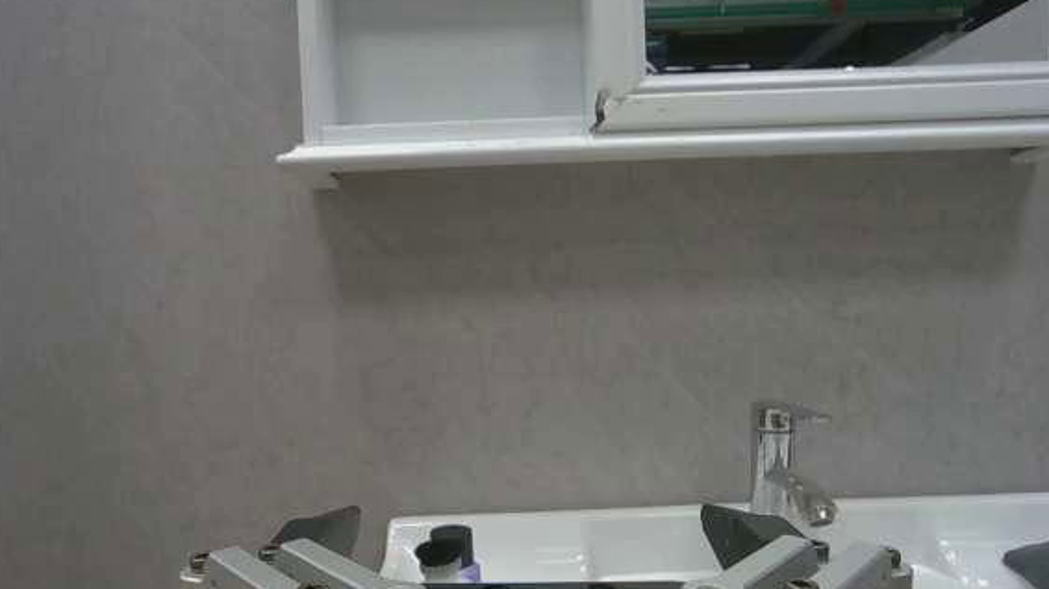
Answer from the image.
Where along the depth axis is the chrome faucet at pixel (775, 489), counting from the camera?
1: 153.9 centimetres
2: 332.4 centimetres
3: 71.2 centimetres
3
